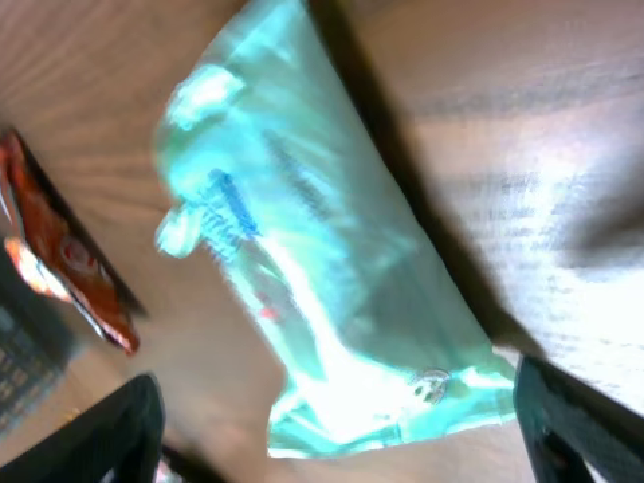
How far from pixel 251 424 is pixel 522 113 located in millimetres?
316

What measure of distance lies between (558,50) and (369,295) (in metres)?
0.066

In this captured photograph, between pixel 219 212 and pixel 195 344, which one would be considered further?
pixel 195 344

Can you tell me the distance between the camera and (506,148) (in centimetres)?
9.6

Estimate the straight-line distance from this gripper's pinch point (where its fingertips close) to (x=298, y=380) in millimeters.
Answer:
36

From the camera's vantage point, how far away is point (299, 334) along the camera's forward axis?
0.120 m

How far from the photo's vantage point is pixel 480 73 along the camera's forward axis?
0.091 meters

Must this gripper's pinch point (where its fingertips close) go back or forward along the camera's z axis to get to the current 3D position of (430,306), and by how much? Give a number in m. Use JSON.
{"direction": "forward", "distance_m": 0.019}

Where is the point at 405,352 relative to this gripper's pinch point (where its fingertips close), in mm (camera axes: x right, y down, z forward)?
(21, -6, 18)

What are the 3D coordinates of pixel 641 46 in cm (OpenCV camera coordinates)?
(5.4, -3.3, 7.2)

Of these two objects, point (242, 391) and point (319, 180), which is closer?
point (319, 180)

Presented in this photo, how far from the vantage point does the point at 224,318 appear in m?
0.247

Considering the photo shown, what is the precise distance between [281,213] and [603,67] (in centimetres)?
7.1

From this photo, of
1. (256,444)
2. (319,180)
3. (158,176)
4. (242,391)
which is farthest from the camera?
(256,444)

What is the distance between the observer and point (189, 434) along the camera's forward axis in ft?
1.671

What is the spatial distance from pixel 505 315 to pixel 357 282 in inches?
1.88

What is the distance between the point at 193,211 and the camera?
116 mm

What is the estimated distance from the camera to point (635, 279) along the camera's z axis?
96mm

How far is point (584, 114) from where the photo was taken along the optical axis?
8.4 cm

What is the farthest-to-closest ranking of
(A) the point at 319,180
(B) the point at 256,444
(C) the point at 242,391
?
(B) the point at 256,444 > (C) the point at 242,391 > (A) the point at 319,180

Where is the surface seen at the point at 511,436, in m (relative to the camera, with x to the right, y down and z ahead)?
(0.069, 0.070, 0.156)

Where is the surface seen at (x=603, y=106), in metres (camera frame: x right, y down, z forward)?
(0.053, -0.025, 0.081)

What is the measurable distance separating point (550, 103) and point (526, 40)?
0.013m

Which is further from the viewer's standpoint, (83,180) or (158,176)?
(83,180)

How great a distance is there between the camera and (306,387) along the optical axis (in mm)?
128

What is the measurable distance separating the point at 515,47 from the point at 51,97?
220 millimetres

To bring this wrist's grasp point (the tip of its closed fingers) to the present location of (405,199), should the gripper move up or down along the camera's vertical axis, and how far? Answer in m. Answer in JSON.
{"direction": "up", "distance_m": 0.046}
